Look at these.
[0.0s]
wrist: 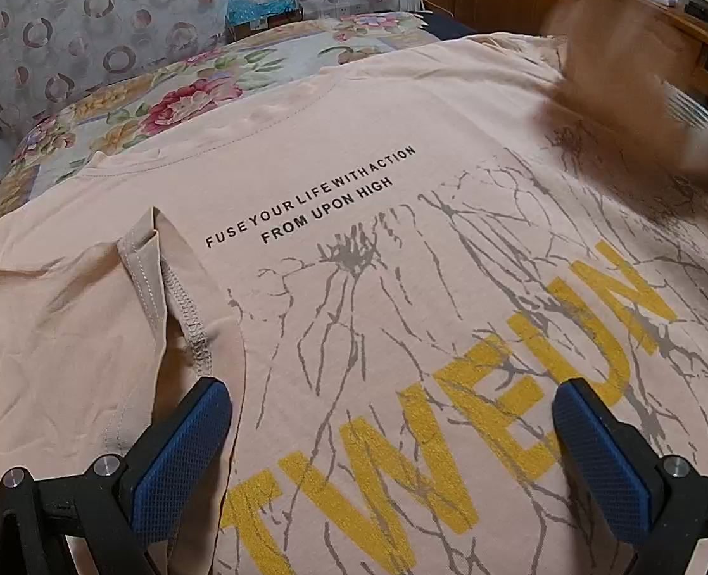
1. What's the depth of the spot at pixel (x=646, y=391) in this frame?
I'd say 0.104 meters.
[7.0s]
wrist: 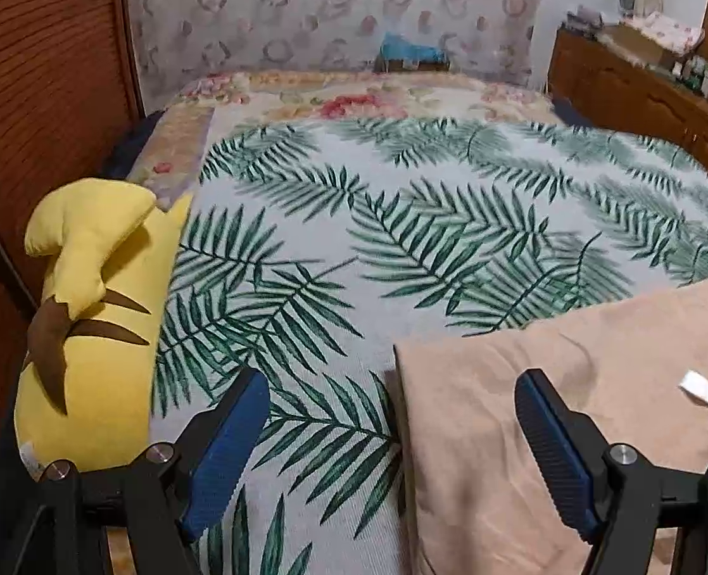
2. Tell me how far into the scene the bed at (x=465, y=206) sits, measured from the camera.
It's 0.285 meters away.
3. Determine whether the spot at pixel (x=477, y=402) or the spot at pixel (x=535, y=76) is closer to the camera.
Pretty sure it's the spot at pixel (x=477, y=402).
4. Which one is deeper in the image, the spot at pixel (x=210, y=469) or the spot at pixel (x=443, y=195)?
It would be the spot at pixel (x=443, y=195).
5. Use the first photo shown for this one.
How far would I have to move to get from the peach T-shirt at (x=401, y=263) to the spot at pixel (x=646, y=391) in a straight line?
About 0.103 meters apart.
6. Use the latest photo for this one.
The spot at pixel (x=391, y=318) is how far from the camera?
Around 0.216 meters.
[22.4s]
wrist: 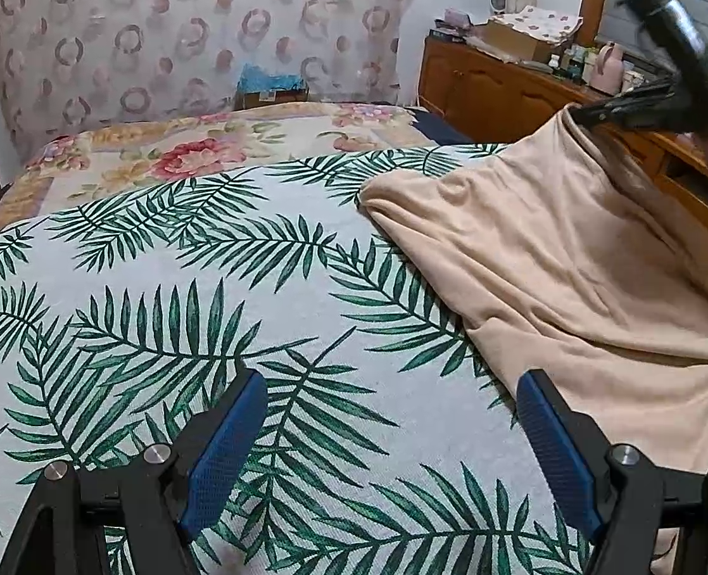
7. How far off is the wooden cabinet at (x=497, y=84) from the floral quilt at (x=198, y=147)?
About 1.320 meters, straight-line.
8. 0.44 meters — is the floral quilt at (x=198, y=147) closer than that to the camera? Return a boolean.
False
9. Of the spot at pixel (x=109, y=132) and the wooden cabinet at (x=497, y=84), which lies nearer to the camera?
Going with the spot at pixel (x=109, y=132).
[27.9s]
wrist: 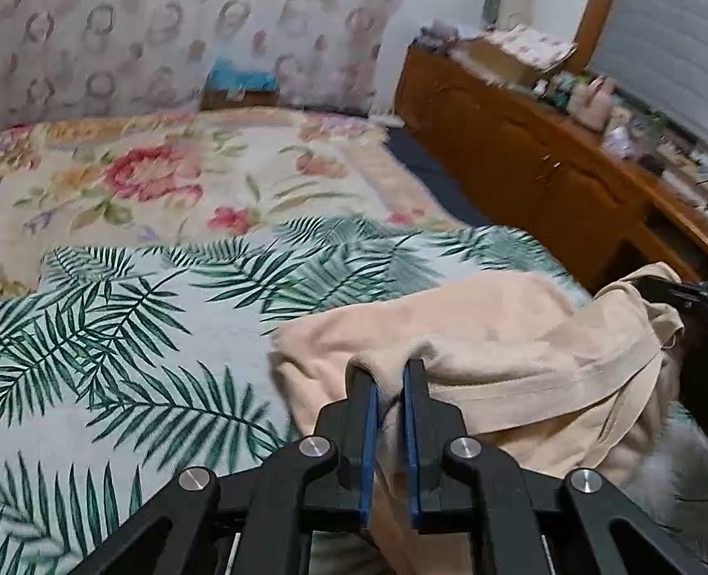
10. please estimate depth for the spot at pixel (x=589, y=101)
The spot at pixel (x=589, y=101) sits about 1.239 meters away.
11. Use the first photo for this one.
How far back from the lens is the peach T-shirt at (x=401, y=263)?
The peach T-shirt at (x=401, y=263) sits about 0.144 meters away.
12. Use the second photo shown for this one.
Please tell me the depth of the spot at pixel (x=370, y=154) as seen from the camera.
I'd estimate 0.335 meters.
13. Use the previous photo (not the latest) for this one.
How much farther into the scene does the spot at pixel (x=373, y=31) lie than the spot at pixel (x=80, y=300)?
1.545 meters behind.
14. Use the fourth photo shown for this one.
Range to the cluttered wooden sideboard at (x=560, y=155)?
1.204 meters, roughly.
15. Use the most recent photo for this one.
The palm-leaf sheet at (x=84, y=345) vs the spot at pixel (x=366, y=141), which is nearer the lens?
The palm-leaf sheet at (x=84, y=345) is closer to the camera.
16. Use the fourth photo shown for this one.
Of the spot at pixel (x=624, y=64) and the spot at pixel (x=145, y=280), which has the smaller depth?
The spot at pixel (x=145, y=280), I think.
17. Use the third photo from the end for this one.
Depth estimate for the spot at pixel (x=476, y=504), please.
Close to 0.133 meters.
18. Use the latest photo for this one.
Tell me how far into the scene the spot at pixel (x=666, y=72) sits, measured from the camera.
Close to 1.031 meters.
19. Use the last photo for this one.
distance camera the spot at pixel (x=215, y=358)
0.226 meters or so.
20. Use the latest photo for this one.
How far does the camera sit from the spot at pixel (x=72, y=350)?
About 0.199 meters from the camera.
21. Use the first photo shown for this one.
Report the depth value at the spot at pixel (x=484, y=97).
Looks like 0.206 meters.
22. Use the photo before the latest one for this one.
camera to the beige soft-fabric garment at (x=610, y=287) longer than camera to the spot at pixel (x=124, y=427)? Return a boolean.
True
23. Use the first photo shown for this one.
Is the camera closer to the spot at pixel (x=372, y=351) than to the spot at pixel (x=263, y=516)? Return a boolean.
False
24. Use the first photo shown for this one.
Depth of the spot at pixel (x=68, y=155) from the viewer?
0.736 meters.
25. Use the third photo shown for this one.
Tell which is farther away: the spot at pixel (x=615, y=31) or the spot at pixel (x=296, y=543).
It's the spot at pixel (x=615, y=31).
